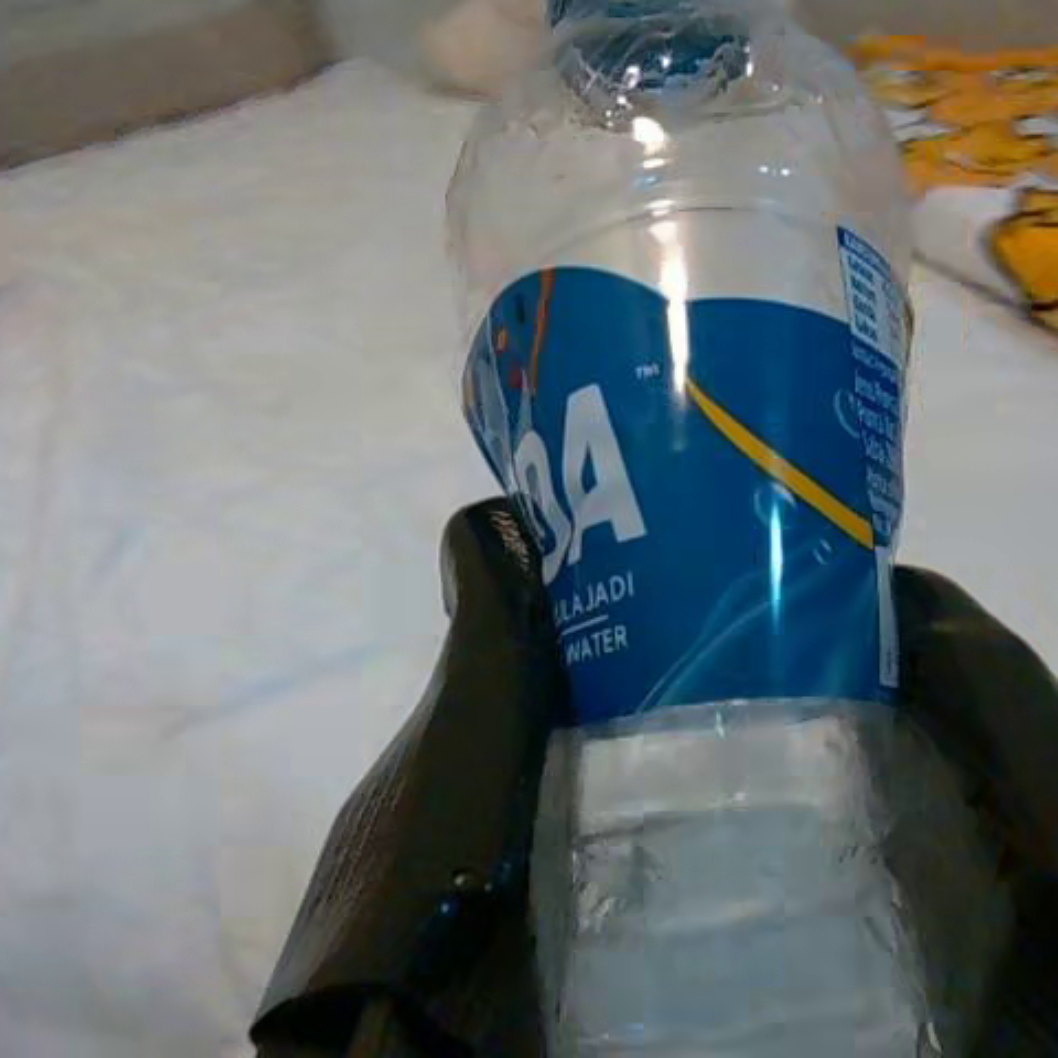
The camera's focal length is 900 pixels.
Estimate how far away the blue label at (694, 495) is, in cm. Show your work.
Physical size ≈ 3.5 cm
Edges: (680, 304), (711, 700)
Size in the image = sqrt((711 - 680)^2 + (700 - 304)^2) = 397 px
Distance from the camera = focal length * physical size / size in the image = 900 * 3.5 / 397 = 7.9 cm
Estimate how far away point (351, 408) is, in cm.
43.1
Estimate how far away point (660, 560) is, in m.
0.073
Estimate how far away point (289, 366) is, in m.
0.472
